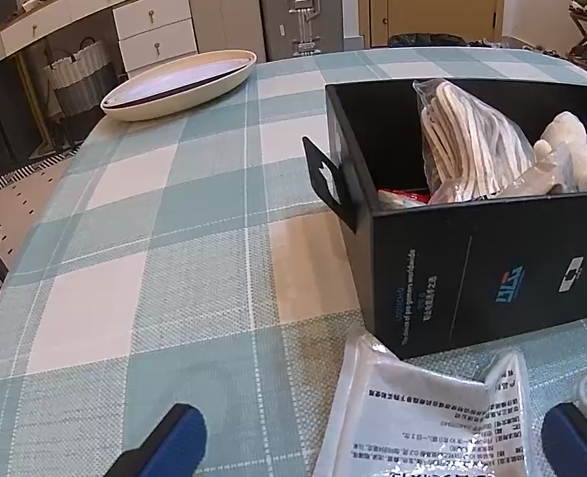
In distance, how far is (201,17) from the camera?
5.081 ft

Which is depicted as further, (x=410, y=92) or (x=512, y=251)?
(x=410, y=92)

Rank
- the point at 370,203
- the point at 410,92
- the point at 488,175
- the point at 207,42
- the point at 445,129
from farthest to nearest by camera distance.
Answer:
the point at 207,42 > the point at 410,92 > the point at 445,129 > the point at 488,175 > the point at 370,203

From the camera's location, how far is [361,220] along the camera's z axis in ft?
0.420

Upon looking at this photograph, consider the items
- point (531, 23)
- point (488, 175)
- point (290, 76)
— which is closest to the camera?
point (488, 175)

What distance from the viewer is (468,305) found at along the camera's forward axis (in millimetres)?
132

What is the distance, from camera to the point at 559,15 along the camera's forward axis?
1585 millimetres

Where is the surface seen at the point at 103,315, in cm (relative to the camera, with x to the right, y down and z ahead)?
(-10.5, 3.7, 19.9)

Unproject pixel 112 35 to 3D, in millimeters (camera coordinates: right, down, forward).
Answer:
(-947, -1019, 1685)

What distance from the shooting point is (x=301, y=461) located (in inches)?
4.96

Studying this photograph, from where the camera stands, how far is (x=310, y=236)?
220 millimetres

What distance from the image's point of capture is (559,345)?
140 mm

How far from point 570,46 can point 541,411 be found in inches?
88.82

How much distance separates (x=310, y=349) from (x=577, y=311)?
120 millimetres

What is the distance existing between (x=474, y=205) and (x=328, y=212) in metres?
0.133

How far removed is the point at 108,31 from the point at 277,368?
2.151 m

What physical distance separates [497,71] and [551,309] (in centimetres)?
41.0

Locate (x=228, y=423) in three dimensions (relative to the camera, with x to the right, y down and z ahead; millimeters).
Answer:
(-28, 70, 143)

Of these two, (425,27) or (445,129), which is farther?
(425,27)

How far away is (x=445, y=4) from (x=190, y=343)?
100.13 inches

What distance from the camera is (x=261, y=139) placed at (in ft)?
1.075

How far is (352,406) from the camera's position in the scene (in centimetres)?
12.7

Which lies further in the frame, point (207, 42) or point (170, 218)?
point (207, 42)
